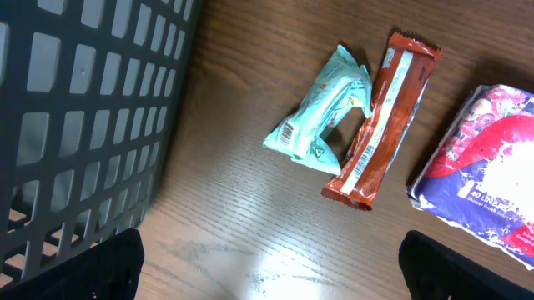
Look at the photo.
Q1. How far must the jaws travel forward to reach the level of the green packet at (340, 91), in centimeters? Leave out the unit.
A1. 17

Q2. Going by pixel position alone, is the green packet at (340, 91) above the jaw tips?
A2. yes

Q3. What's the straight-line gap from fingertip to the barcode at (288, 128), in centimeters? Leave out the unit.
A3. 17

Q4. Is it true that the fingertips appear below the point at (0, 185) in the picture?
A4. yes

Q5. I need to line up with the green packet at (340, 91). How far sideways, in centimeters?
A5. right by 6

